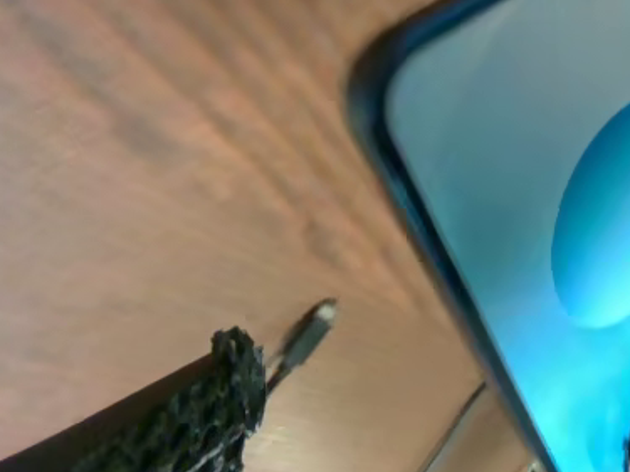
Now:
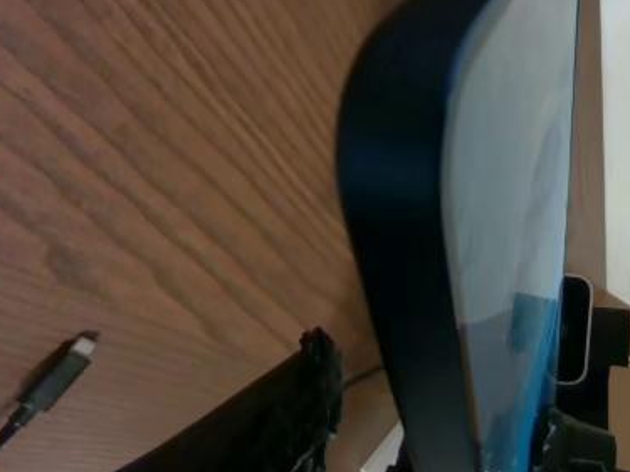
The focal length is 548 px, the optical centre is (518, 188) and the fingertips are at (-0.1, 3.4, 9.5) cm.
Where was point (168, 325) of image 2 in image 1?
[387, 296]
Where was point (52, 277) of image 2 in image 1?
[306, 249]
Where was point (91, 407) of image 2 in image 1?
[326, 367]
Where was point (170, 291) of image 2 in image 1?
[390, 265]
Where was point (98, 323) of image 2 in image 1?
[336, 291]
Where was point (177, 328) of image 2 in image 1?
[394, 300]
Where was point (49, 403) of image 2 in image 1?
[302, 359]
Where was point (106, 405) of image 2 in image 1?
[337, 367]
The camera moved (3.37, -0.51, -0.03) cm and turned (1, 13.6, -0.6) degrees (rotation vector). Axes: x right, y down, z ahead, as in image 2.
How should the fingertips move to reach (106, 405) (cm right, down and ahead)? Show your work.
Same point in image 1: (337, 367)
Lens distortion: too large to triangulate
Depth ≈ 25.4 cm
Right of the camera ≈ -19.4 cm
Down from the camera ≈ 10.2 cm
Offset = (right, down, depth) - fingertips = (-19.4, 10.2, 25.4) - (-0.1, 3.4, 9.5) = (-19.3, 6.8, 15.9) cm
Between the fingers? no
